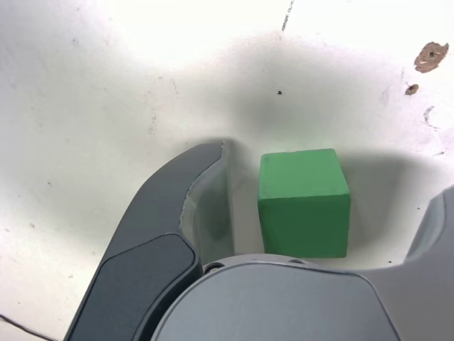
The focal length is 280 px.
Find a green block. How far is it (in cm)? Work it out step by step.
Pixel: (305, 206)
Edge pixels: (258, 203), (350, 203)
Size in the image = 350 - 258 = 92 px
Real size ≈ 3.7 cm
Distance = focal length × real size / size in the image = 280 × 3.7 / 92 = 11.3 cm
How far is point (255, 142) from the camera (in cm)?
15.4
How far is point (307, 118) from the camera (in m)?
0.143
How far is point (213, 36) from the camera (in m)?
0.128
